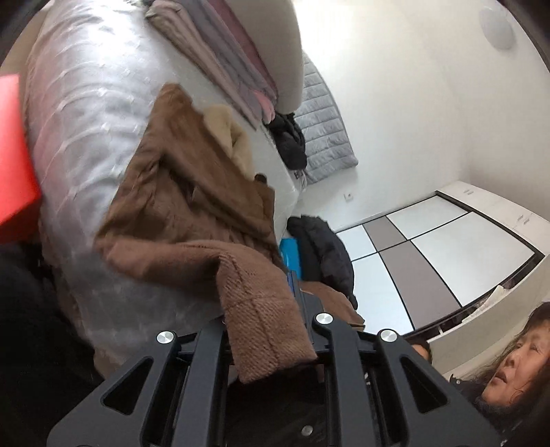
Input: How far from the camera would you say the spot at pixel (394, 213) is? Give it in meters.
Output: 2.28
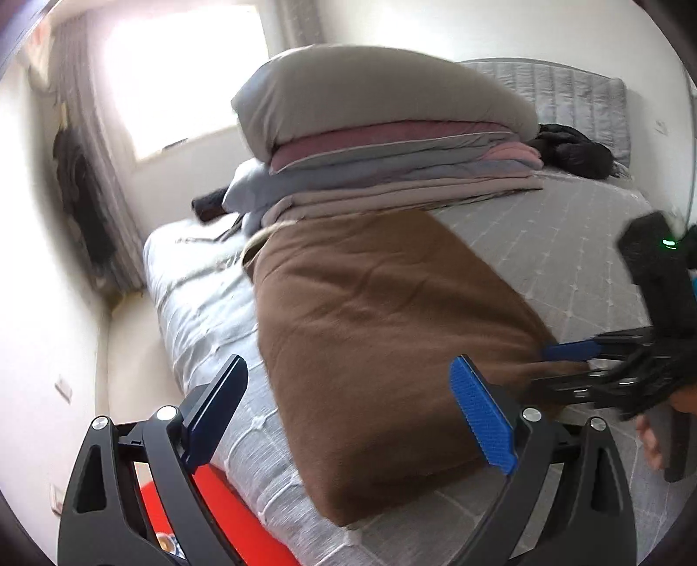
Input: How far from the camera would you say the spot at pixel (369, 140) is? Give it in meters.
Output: 0.54
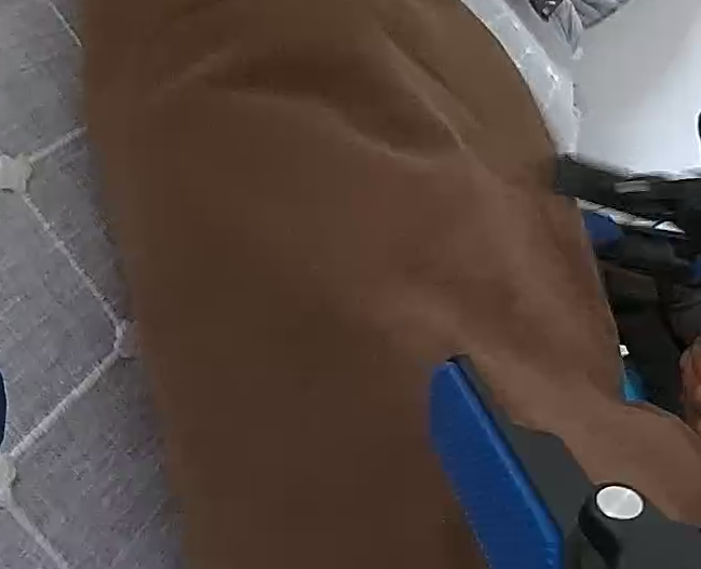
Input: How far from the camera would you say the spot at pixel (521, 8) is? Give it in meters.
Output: 1.16
